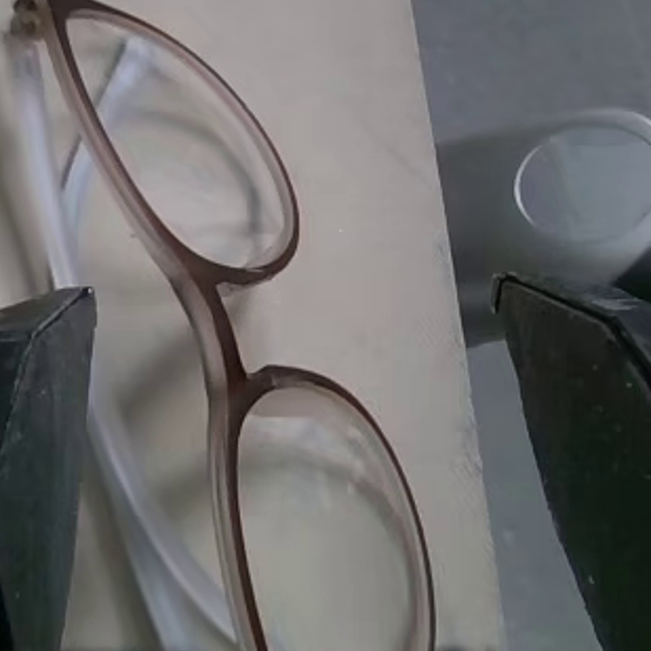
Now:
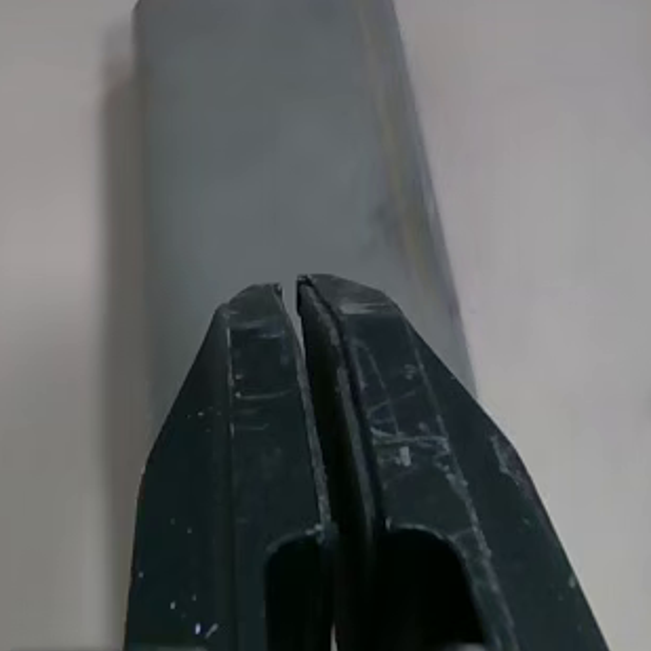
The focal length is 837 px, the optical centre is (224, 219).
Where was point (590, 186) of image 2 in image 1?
[273, 173]
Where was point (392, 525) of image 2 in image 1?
on the gripper
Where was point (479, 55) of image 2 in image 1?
[173, 8]
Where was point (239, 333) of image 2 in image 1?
on the gripper
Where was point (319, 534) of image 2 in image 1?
on the gripper
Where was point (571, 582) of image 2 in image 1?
on the gripper
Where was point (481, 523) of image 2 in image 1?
on the gripper
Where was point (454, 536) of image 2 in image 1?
on the gripper
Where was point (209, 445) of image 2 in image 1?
on the gripper
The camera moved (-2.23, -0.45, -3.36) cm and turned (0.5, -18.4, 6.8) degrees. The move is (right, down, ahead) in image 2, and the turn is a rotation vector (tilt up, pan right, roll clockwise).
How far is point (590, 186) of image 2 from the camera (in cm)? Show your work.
Match in image 1: (273, 173)
Lens distortion: small
Without the rotation = (273, 173) rotated by (-0.5, 18.4, -6.8) degrees = (551, 155)
Shift in x = 551 - 590 = -39 px
Pixels from centre = 551 - 224 = 327 px
Depth = (focal length * move right - pixels from centre * move ahead) / shift = (837 * (-2.23) - 327 * (-3.36)) / (-39) = (-1866.51 - (-1098.72)) / (-39) = -767.79 / (-39) = 19.7 cm
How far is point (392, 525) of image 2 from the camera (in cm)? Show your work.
Match in image 1: it moves with the camera, so can't triangulate
Estimated depth: about 6.0 cm
